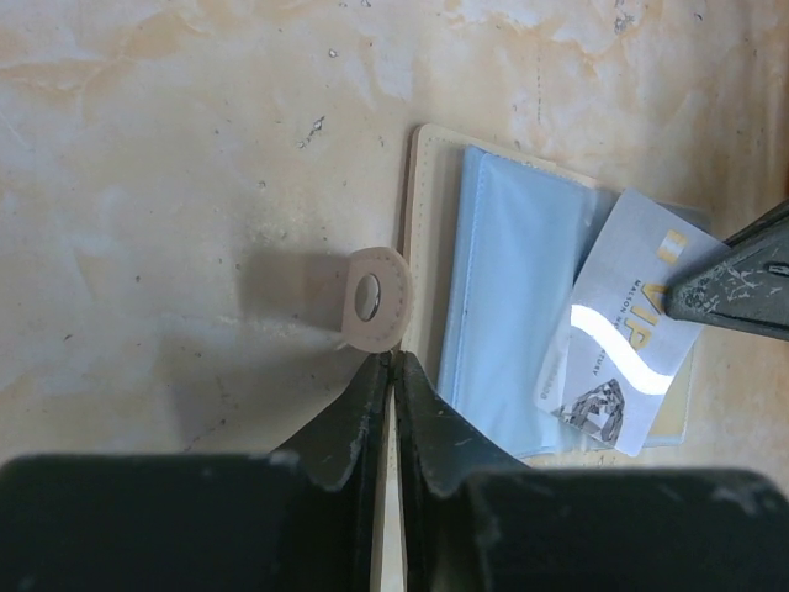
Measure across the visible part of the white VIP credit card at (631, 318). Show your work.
Real size ~ 8.5 cm
Opposite edges: (577, 427), (681, 219)
Size in pixels = sqrt((681 - 577)**2 + (427 - 219)**2) = 233 px
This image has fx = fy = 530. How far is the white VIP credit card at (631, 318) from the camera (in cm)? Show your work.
Depth = focal length * real size / size in pixels = 530 * 8.5 / 233 = 19.3 cm
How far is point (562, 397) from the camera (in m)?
0.184
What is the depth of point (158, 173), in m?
0.119
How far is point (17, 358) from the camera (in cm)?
10.7
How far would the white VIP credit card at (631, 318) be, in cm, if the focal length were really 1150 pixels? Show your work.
Depth = focal length * real size / size in pixels = 1150 * 8.5 / 233 = 42.0 cm
